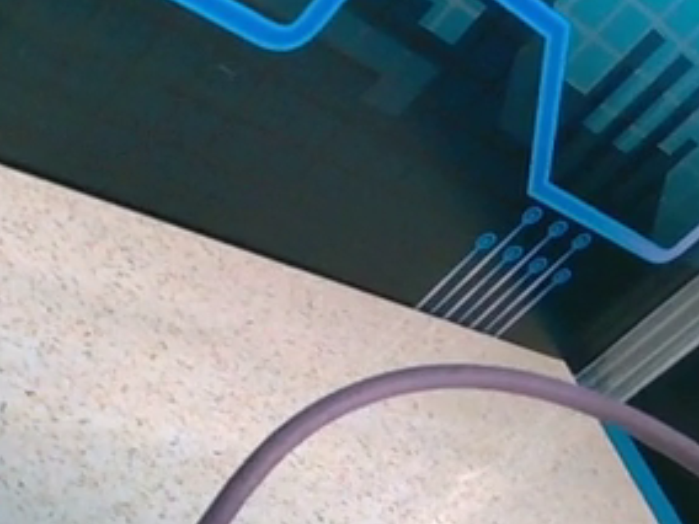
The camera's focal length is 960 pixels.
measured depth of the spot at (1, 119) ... 55.2 centimetres
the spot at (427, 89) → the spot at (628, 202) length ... 25.8 centimetres
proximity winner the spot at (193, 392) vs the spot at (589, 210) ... The spot at (193, 392)
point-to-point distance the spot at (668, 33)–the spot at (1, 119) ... 45.6 centimetres
